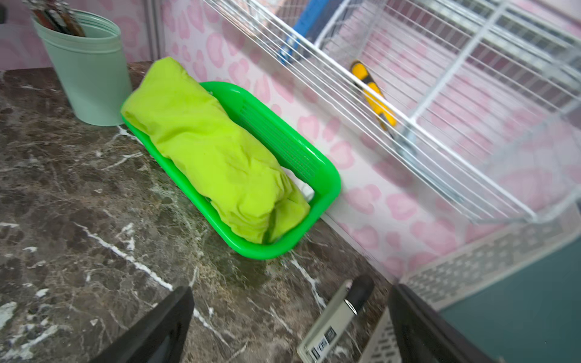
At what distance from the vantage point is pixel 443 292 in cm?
29.4

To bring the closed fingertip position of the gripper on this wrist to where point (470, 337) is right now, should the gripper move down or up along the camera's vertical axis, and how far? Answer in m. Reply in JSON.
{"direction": "down", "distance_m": 0.101}

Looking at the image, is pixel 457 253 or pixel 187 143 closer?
pixel 187 143

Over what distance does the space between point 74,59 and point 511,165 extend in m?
0.674

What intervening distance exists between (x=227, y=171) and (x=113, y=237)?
0.211 meters

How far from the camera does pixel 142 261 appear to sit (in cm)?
30.0

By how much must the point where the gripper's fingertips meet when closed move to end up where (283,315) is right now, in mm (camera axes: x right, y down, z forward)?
(-9, 144, 222)

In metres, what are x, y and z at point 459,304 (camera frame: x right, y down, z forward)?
(0.213, 0.143, 0.253)

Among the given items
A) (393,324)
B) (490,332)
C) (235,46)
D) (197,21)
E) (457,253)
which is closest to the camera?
(393,324)

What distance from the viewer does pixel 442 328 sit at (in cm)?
6.7

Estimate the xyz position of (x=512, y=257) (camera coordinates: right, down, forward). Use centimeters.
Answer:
(27.0, 8.5, 24.5)

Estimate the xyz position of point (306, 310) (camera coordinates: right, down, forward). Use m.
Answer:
(0.029, 0.197, 0.333)

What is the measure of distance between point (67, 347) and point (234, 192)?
243 millimetres

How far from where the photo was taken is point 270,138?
496mm

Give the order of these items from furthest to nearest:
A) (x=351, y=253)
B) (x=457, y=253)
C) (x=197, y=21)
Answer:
(x=197, y=21) > (x=351, y=253) > (x=457, y=253)

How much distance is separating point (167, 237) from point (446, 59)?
476mm

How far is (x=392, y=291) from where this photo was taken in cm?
9.3

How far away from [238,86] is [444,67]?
1.384ft

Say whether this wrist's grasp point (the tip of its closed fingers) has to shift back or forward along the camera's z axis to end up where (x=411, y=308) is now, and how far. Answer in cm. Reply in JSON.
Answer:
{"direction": "back", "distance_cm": 1.7}

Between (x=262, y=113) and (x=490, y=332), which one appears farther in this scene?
(x=262, y=113)

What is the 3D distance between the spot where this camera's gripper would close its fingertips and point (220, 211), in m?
0.194

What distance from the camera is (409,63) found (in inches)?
11.60

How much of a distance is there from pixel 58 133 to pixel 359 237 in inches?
25.03

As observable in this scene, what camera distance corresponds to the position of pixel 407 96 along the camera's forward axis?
31.2cm

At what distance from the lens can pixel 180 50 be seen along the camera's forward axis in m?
0.594

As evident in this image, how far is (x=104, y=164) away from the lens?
14.68 inches

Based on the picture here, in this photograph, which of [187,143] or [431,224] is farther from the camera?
[431,224]
